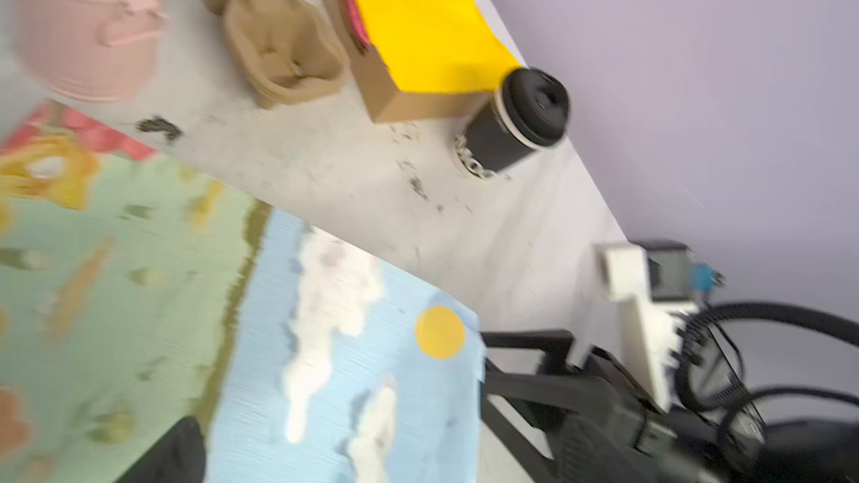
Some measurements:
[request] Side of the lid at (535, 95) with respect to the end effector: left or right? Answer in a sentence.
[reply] The answer is right.
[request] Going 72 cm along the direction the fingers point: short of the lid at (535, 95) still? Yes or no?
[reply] No
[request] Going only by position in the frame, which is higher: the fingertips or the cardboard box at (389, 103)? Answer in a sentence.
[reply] The cardboard box at (389, 103) is higher in the frame.
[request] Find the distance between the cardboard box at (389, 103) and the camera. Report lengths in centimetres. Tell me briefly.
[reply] Estimated at 45.8 cm.
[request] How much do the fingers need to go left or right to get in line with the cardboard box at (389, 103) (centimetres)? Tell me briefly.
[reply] Roughly 0.6 cm to the right.
